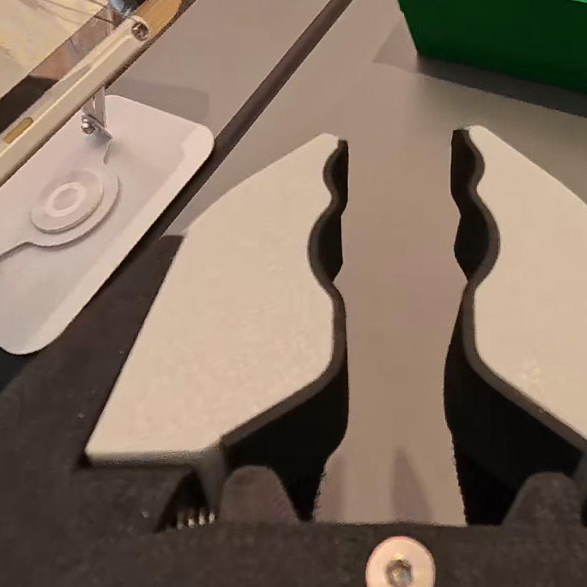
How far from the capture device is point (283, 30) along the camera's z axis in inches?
21.67

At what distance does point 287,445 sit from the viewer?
0.248 ft

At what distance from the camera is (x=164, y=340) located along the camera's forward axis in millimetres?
83

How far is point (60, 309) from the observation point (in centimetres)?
48.1

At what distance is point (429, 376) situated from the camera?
14.43 inches
